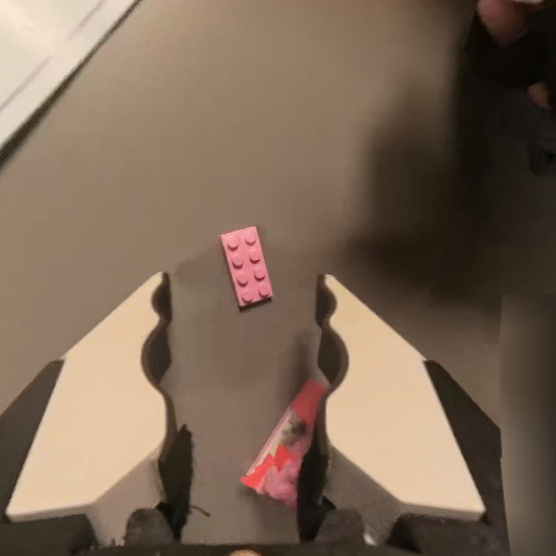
Between pixel [109, 350] and pixel [380, 174], the one that comes first in depth is pixel [109, 350].
Between pixel [401, 516] and pixel [221, 458], the one that comes first in depth is pixel [401, 516].
The distance between the lens and pixel [66, 492] is 2.3 inches.
